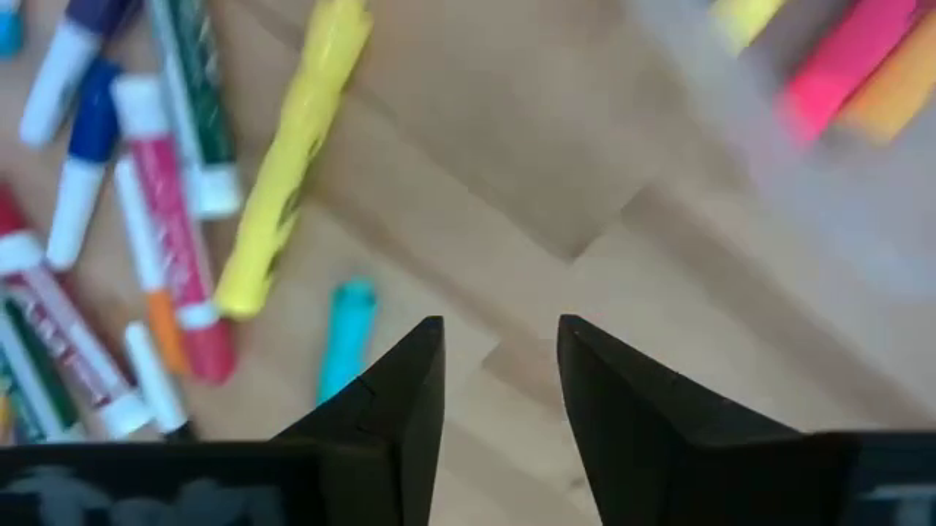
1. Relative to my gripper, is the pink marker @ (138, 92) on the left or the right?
From what I can see, left.
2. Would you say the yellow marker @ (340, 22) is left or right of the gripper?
That's left.
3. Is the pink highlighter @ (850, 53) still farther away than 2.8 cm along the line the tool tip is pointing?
yep
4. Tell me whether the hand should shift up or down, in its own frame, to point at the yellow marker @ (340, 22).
It's up in the gripper's frame.
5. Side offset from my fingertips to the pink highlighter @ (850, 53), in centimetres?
Just about 10.6 cm to the right.
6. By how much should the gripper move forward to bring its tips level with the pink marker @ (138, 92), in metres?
Around 0.073 m to go.
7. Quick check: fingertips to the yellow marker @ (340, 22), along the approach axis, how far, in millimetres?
The yellow marker @ (340, 22) is 71 mm ahead.
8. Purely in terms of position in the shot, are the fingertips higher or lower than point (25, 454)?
The fingertips are higher in the shot.
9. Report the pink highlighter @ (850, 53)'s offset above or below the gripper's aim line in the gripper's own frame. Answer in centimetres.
Move the gripper 6.4 cm up.
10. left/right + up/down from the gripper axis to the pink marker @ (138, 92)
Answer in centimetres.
Move the gripper 12.1 cm to the left and 5.3 cm up.
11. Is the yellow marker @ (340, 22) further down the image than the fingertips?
Nope.
